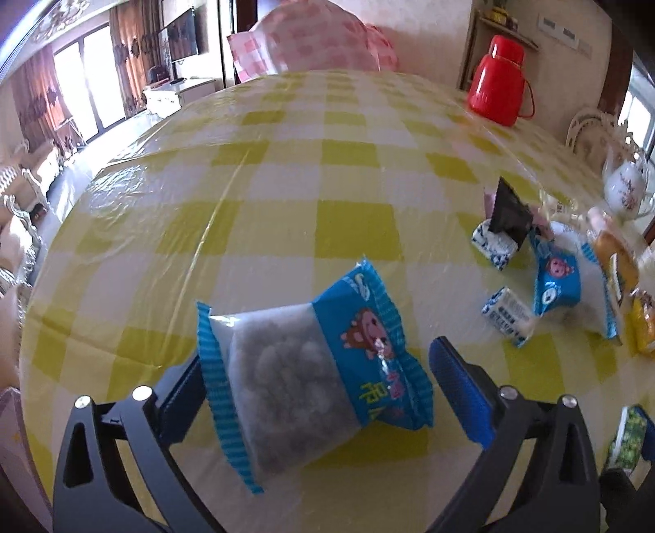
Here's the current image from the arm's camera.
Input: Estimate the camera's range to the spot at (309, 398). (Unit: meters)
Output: 0.082 metres
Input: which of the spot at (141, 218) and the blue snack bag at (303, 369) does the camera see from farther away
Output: the spot at (141, 218)
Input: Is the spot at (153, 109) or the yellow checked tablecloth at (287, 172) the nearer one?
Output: the yellow checked tablecloth at (287, 172)
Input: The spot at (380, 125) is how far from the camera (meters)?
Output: 0.296 metres
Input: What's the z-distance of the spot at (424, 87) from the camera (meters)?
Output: 0.543 metres
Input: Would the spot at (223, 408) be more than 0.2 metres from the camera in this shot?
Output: no
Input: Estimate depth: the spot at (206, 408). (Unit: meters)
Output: 0.098 metres
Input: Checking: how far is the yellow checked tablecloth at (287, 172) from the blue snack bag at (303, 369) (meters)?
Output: 0.176 metres
